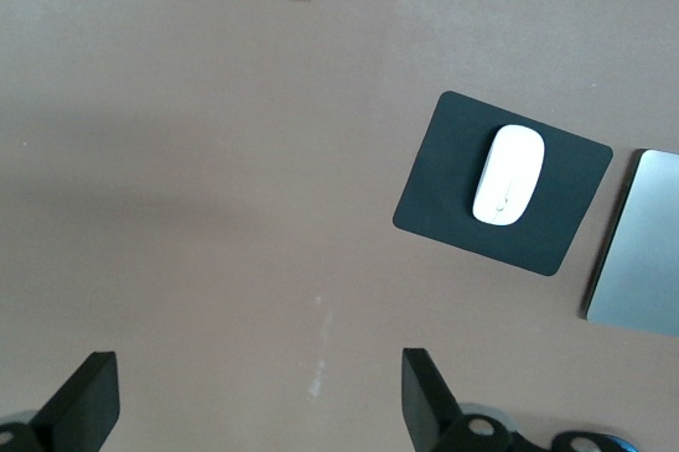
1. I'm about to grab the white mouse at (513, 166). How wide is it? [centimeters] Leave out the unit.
6.1
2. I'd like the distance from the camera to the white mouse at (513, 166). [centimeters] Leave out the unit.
51.4
